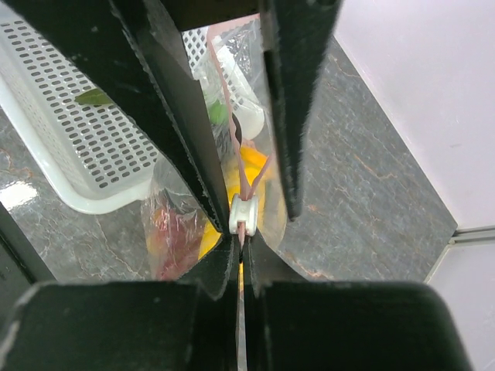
I need the distance from the fingertips to the white slider. (Unit: inches) Digits only.
1.2
